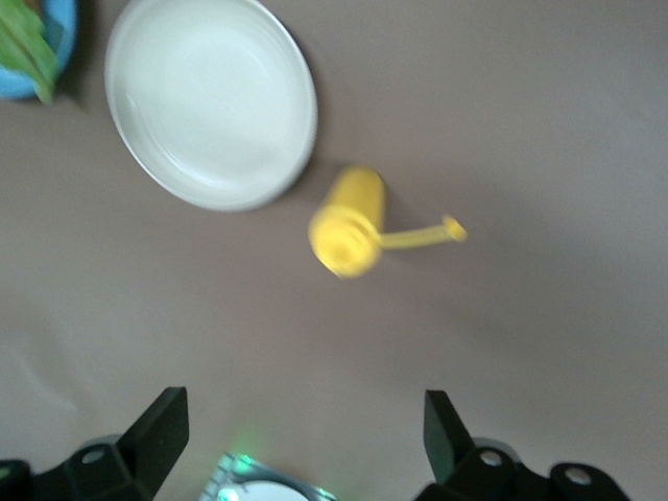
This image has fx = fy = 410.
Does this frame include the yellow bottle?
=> Yes
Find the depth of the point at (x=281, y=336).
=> 51.2 centimeters
